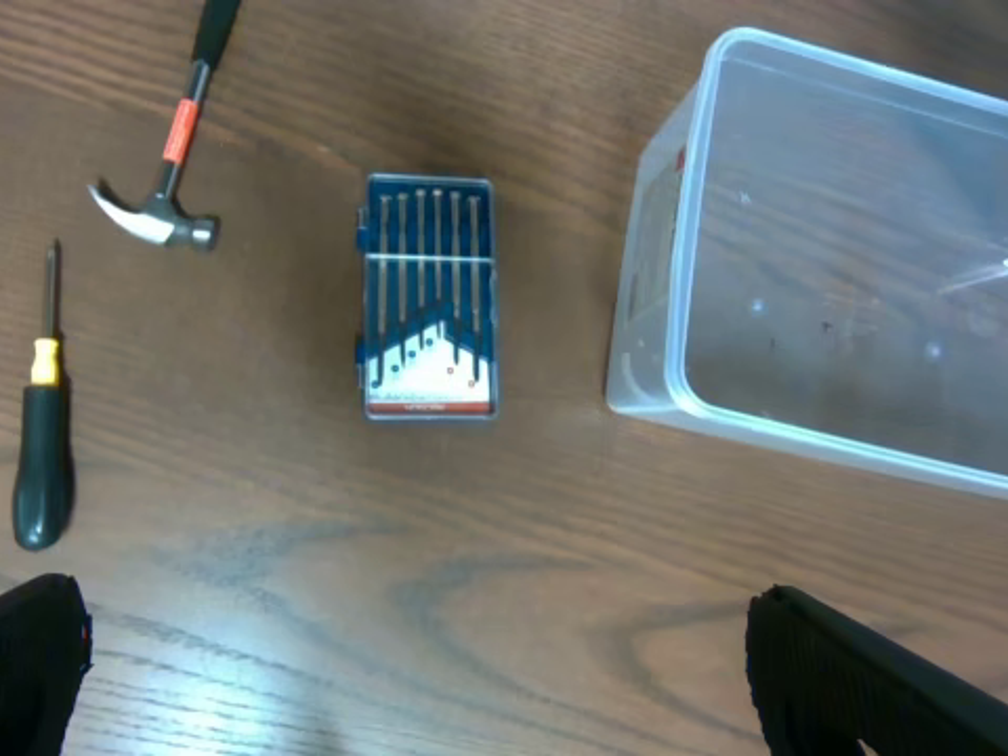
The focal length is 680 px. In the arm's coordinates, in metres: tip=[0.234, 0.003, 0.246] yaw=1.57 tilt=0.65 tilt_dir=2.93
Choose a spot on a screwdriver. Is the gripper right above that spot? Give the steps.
Screwdriver: pixel (45, 479)
Spot straight below the gripper: (336, 534)
Offset right in the picture: about -0.137 m
Offset up in the picture: about 0.025 m
Picture right, in the arm's axes = (cos(yaw), sin(yaw)) = (cos(1.57), sin(1.57)) = (0.001, 1.000)
Picture up, in the arm's axes = (-sin(yaw), cos(yaw)) = (-1.000, 0.001)
Move = offset right * picture right + offset up * picture up = -0.137 * (0.001, 1.000) + 0.025 * (-1.000, 0.001) = (-0.025, -0.137) m
Goal = tip + move = (0.234, 0.003) + (-0.025, -0.137) = (0.209, -0.134) m
Length of the move = sqrt((-0.025)^2 + (-0.137)^2) = 0.139 m
Lined up (within 0.02 m)? 0.139 >= 0.02, so no
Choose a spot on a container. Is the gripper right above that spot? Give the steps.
Container: pixel (851, 326)
Spot straight below the gripper: (336, 534)
Offset right in the picture: about 0.302 m
Offset up in the picture: about 0.120 m
Picture right, in the arm's axes = (cos(yaw), sin(yaw)) = (cos(1.57), sin(1.57)) = (0.001, 1.000)
Picture up, in the arm's axes = (-sin(yaw), cos(yaw)) = (-1.000, 0.001)
Move = offset right * picture right + offset up * picture up = 0.302 * (0.001, 1.000) + 0.120 * (-1.000, 0.001) = (-0.120, 0.302) m
Goal = tip + move = (0.234, 0.003) + (-0.120, 0.302) = (0.114, 0.305) m
Length of the move = sqrt((-0.120)^2 + 0.302^2) = 0.325 m
Lined up (within 0.02 m)? 0.325 >= 0.02, so no
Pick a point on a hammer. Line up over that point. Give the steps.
Hammer: pixel (156, 223)
Spot straight below the gripper: (336, 534)
Offset right in the picture: about -0.097 m
Offset up in the picture: about 0.156 m
Picture right, in the arm's axes = (cos(yaw), sin(yaw)) = (cos(1.57), sin(1.57)) = (0.001, 1.000)
Picture up, in the arm's axes = (-sin(yaw), cos(yaw)) = (-1.000, 0.001)
Move = offset right * picture right + offset up * picture up = -0.097 * (0.001, 1.000) + 0.156 * (-1.000, 0.001) = (-0.156, -0.097) m
Goal = tip + move = (0.234, 0.003) + (-0.156, -0.097) = (0.078, -0.094) m
Length of the move = sqrt((-0.156)^2 + (-0.097)^2) = 0.184 m
Lined up to begin with (within 0.02 m)? 0.184 >= 0.02, so no
